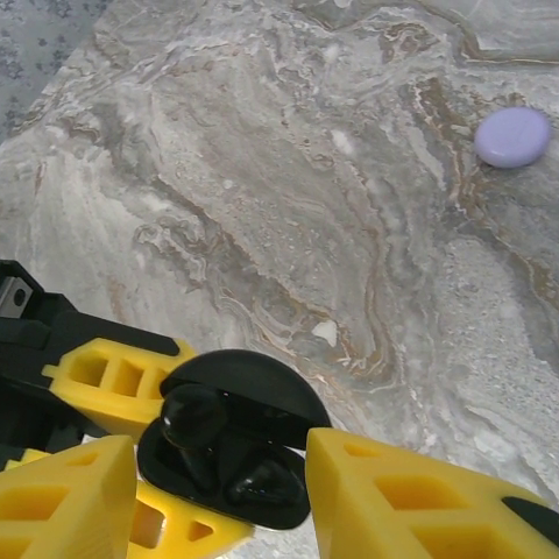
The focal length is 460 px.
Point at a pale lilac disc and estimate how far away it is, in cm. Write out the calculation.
Position in the image: (512, 135)
Edge pixels: (512, 107), (512, 168)
Size in pixels = 168 - 107 = 61 px
Physical size ≈ 4.8 cm
Depth = focal length · physical size / size in pixels = 460 · 4.8 / 61 = 36.2 cm
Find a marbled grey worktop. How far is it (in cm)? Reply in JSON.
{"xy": [308, 175], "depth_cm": 42.0}
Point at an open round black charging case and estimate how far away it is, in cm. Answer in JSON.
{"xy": [241, 390], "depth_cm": 11.0}
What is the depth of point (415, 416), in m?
0.318
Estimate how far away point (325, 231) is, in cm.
39.4
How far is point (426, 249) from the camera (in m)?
0.355
